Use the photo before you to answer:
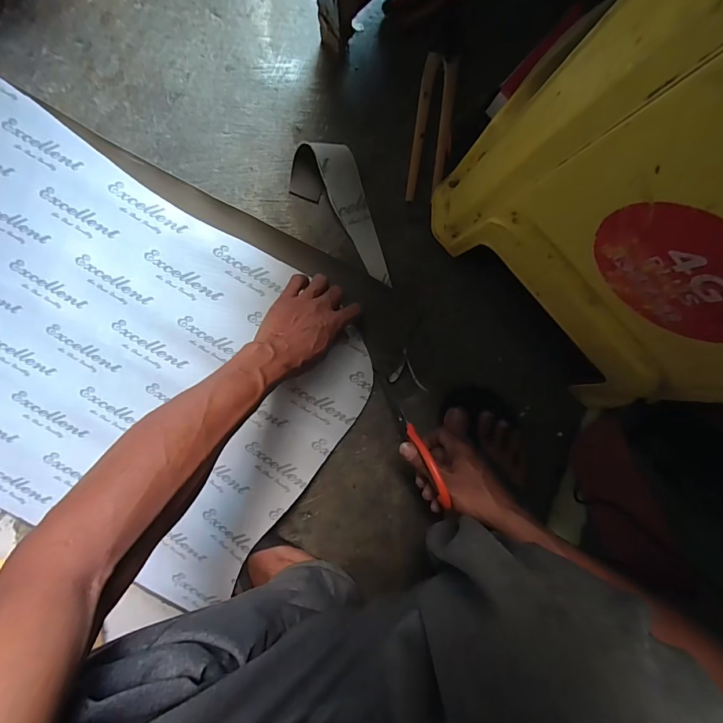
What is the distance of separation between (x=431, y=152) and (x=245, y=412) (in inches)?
15.72

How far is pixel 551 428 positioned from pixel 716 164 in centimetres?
40.7

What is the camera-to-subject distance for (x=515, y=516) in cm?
39.5

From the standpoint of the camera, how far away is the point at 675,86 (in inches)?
7.37

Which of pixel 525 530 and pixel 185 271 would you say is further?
pixel 185 271

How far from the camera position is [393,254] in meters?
0.52

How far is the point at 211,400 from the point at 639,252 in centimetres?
34.9

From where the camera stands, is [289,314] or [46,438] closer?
[289,314]

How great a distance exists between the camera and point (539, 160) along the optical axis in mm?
292

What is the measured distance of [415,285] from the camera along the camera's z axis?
1.718 feet

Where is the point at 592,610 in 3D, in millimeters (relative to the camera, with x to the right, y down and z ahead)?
(96, 104, 163)

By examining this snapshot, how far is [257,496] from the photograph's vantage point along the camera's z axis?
0.55 m

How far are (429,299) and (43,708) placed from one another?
1.576ft

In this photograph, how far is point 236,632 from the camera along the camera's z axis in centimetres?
31.9

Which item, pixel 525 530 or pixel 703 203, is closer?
pixel 703 203

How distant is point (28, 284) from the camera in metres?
0.55

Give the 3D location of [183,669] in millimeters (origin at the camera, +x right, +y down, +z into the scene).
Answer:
(-122, 212, 270)

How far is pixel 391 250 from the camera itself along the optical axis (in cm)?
52.4

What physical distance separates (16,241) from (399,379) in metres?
0.56

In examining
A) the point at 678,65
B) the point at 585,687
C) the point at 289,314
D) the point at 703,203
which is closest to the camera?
the point at 585,687

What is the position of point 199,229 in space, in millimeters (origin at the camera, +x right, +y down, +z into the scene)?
(-220, -179, 533)

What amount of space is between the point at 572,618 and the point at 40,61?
0.80 metres

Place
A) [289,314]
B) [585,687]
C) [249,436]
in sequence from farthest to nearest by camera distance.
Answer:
[249,436], [289,314], [585,687]
